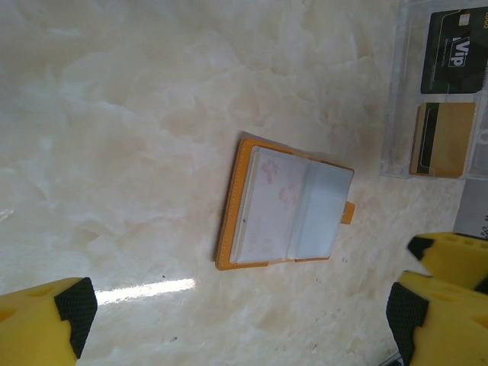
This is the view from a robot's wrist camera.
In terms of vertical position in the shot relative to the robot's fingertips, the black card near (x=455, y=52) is further up.
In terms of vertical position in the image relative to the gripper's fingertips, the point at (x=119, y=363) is further down.
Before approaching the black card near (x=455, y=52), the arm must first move 0.238 m to the right and 0.060 m up.
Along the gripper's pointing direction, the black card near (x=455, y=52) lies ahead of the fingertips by 0.294 m.
